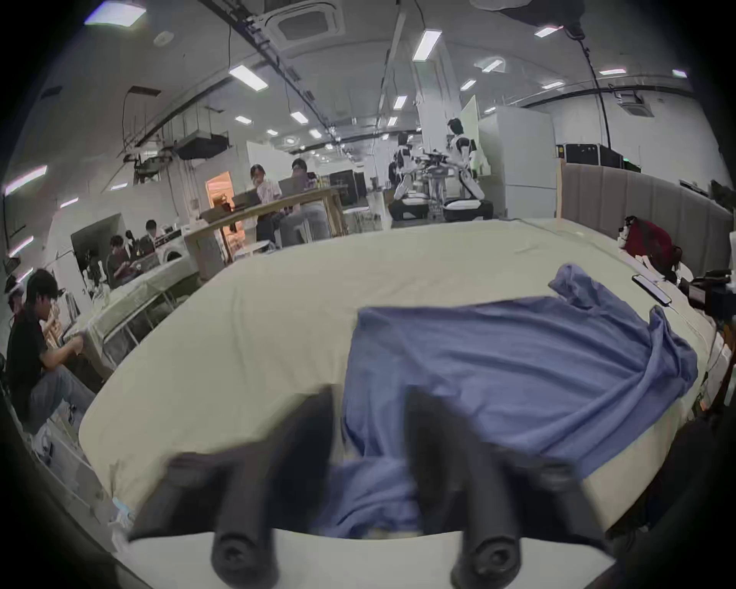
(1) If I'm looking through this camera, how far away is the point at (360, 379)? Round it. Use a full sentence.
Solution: The picture puts the point at (360, 379) at a depth of 0.3 m.
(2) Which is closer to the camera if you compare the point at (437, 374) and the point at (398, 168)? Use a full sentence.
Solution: Looking at the point at (437, 374) and the point at (398, 168), the camera sits closer to the point at (437, 374).
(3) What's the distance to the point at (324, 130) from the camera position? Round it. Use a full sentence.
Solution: The distance from the camera to the point at (324, 130) is 6.6 m.
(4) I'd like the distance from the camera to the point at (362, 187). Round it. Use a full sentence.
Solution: In this image, the depth of the point at (362, 187) is roughly 7.4 m.
